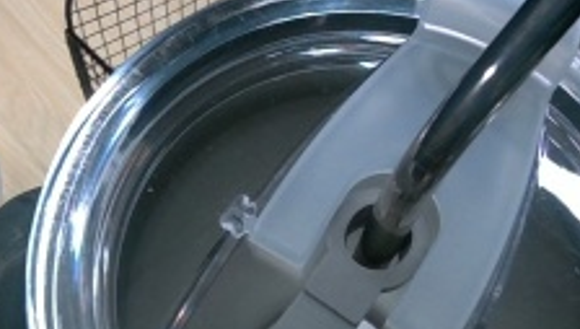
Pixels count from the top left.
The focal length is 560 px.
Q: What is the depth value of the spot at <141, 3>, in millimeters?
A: The spot at <141, 3> sits about 506 millimeters away.
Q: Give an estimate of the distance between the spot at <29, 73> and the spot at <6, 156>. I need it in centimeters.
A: That's roughly 8.0 centimeters.
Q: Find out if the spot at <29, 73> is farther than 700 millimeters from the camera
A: no
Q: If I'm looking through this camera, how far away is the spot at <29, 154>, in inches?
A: It's about 16.3 inches away.
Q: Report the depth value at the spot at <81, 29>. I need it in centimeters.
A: Depth: 48.4 centimeters.
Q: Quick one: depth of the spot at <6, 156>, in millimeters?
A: Somewhere near 411 millimeters.
